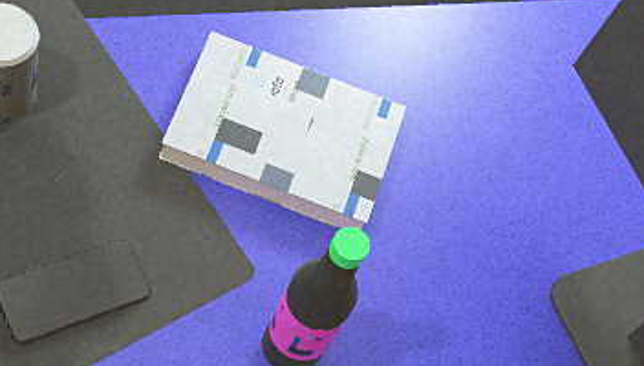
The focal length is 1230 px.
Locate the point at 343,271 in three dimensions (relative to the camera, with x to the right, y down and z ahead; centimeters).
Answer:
(1.7, 7.3, 101.8)

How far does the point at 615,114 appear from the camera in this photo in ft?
4.104

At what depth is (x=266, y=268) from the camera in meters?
1.235

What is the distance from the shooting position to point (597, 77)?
1262 millimetres

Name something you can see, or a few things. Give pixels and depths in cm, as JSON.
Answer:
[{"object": "bottle", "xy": [315, 304], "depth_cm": 105.8}, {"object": "book", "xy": [282, 132], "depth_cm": 127.8}, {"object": "phone", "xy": [70, 291], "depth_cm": 116.3}]

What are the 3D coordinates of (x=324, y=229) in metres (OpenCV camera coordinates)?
(0.003, 0.048, 1.272)

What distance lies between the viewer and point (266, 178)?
4.092ft

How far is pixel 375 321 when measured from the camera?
1.235 meters

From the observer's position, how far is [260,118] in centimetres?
128.0

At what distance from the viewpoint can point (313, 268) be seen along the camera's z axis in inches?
41.47

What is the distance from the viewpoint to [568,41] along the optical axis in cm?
146.6
